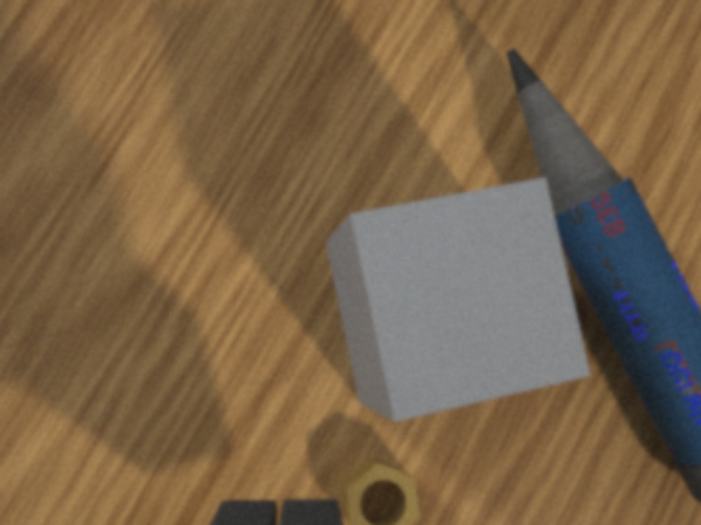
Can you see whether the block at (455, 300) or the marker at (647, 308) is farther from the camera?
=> the marker
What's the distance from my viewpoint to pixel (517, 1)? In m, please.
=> 0.153 m
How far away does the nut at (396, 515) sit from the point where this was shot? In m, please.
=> 0.134 m
